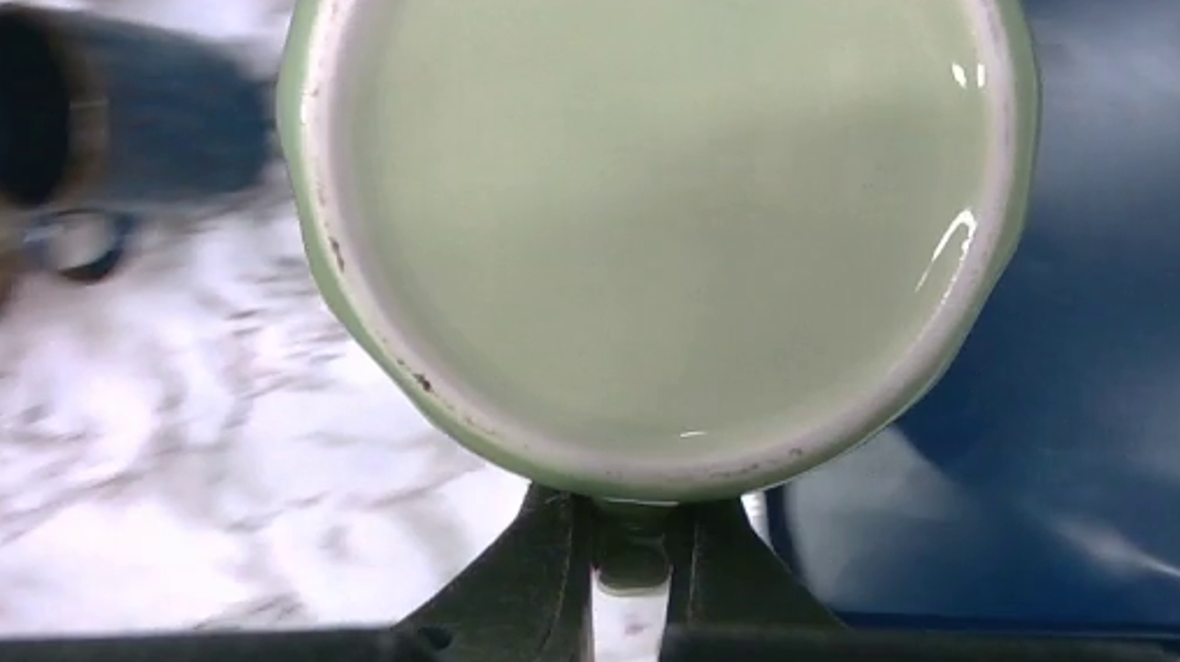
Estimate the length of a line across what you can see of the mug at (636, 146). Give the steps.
Real size ≈ 7.8 cm
Edge pixels: (284, 146), (1032, 146)
Size in pixels = 1032 - 284 = 748 px
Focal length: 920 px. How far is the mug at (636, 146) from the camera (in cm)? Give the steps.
Depth = focal length × real size / size in pixels = 920 × 7.8 / 748 = 9.6 cm
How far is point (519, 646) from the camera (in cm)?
7.1
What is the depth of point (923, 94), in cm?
9.4
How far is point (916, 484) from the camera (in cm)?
27.9
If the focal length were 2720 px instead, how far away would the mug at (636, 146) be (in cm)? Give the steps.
Depth = focal length × real size / size in pixels = 2720 × 7.8 / 748 = 28.4 cm
